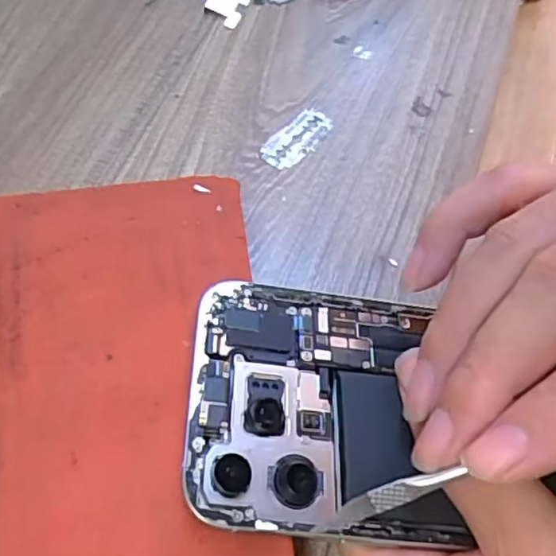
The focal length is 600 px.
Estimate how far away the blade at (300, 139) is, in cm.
29.8
